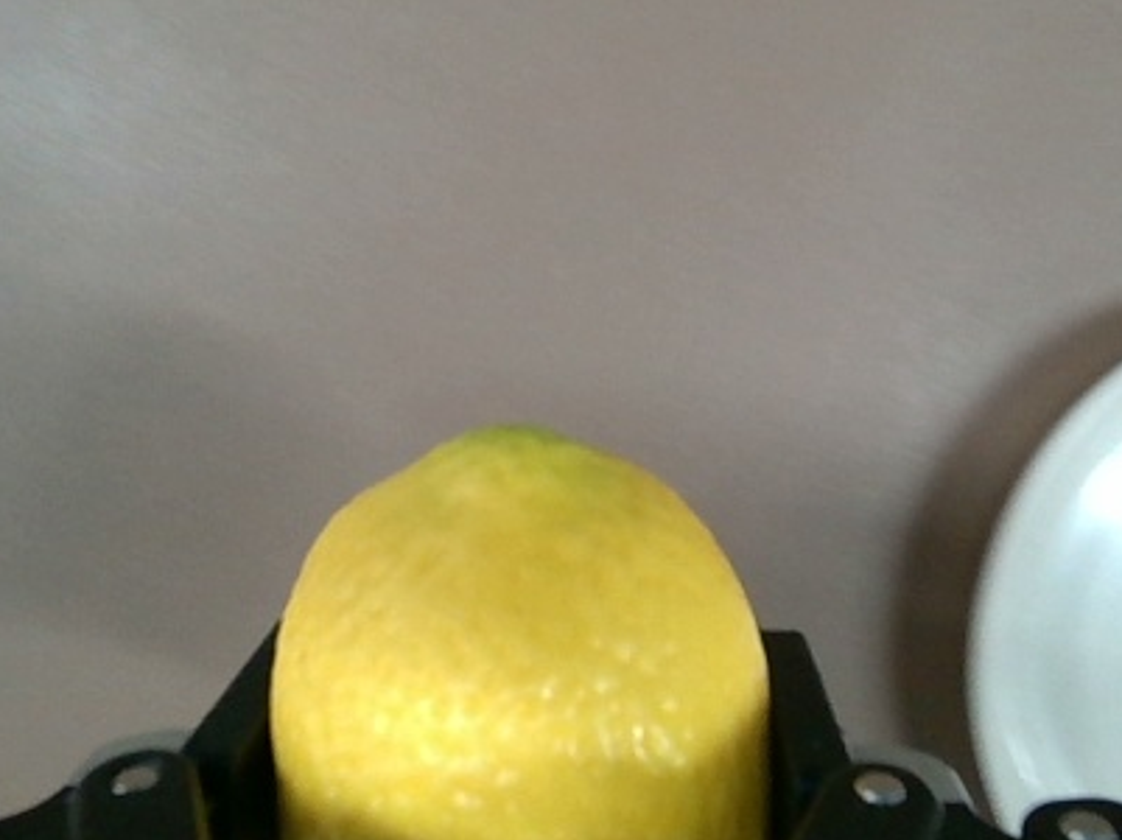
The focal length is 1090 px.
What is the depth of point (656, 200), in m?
0.29
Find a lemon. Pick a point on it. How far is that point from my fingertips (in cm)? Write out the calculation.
Where the fingertips would meet: at (539, 707), depth ≈ 16.4 cm
Lemon: at (521, 679), depth ≈ 11.3 cm
Ahead = object depth − fingertip depth = 11.3 − 16.4 = -5.1 cm
Right of the fingertips ≈ 0.1 cm
Down from the fingertips ≈ -2.2 cm
Distance = √(ahead² + right² + down²) = √((-5.1)² + 0.1² + (-2.2)²) = 5.6 cm
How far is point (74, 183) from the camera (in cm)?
27.4
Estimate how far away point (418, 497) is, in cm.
13.1
